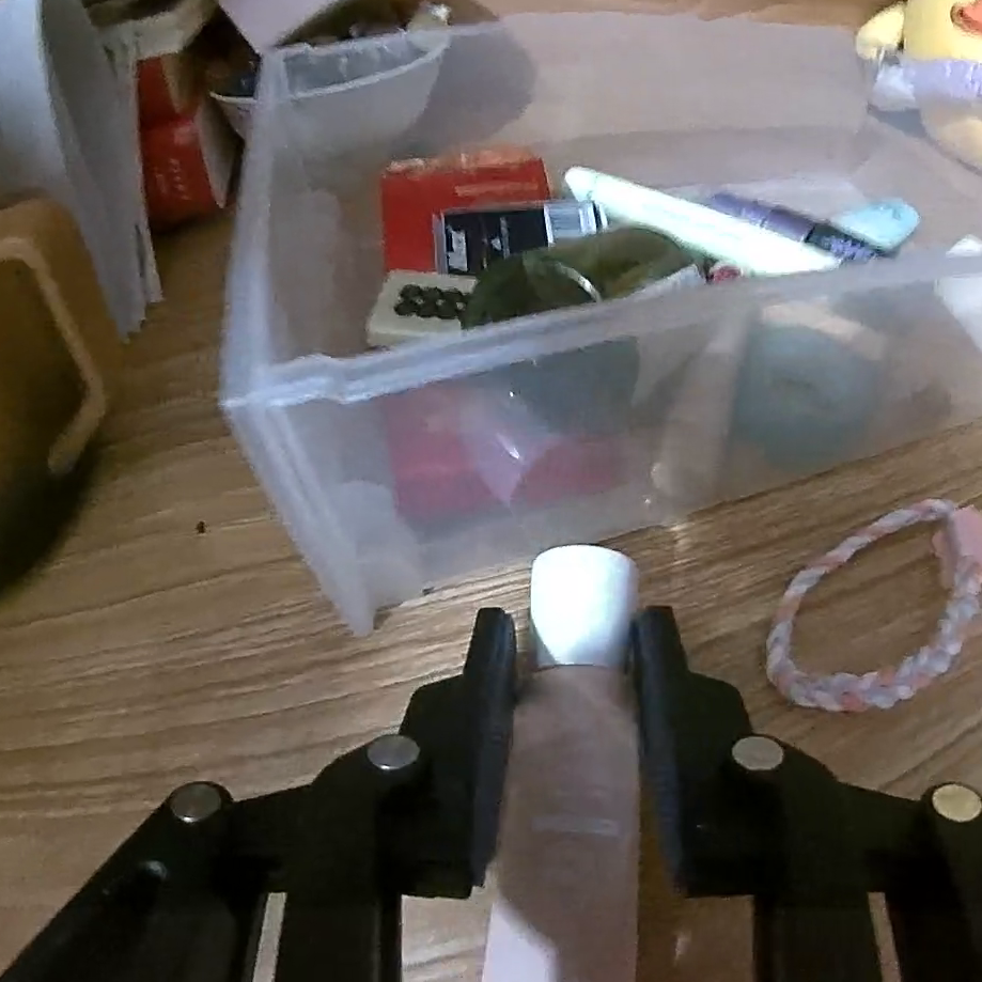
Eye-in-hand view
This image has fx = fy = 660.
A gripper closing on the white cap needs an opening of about 2 cm.
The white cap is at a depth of 12 cm.
